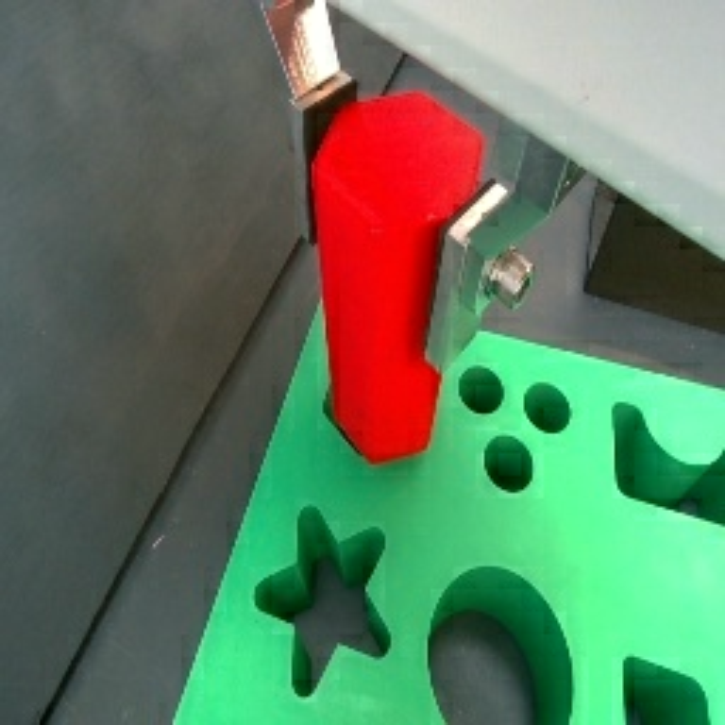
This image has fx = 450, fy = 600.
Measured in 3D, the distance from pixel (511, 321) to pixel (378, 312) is 8 in.
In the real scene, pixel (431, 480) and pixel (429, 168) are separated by 4 in, point to point.
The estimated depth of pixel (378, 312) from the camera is 5 in.
